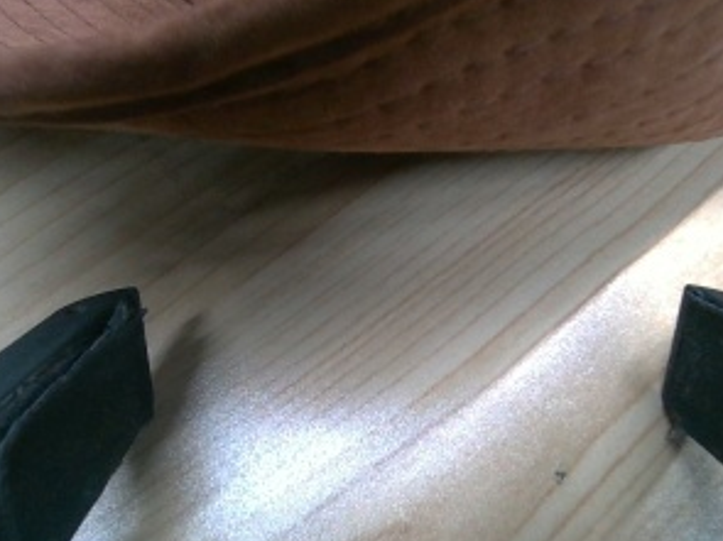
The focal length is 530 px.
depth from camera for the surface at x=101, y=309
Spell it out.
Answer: eight centimetres
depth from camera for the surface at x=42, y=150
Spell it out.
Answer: thirteen centimetres
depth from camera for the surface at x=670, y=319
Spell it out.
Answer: eleven centimetres
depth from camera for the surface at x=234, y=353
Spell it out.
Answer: eleven centimetres
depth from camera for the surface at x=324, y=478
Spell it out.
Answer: ten centimetres
